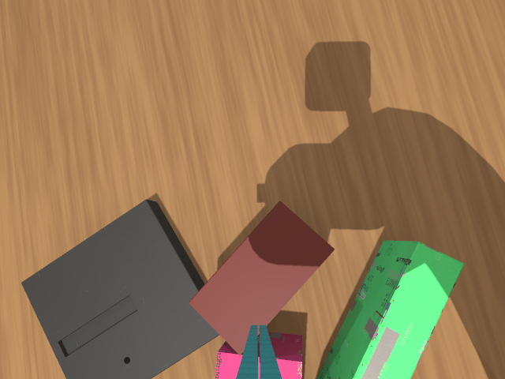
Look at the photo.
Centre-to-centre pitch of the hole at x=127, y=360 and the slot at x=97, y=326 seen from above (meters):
0.035
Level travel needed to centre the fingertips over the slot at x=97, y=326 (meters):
0.143
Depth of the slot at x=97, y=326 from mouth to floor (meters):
0.004
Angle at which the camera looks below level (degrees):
79
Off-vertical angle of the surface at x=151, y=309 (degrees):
90
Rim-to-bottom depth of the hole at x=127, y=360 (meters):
0.008
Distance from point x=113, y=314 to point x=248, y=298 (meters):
0.128
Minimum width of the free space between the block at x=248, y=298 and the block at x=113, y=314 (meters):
0.007
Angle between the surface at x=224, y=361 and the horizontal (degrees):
0
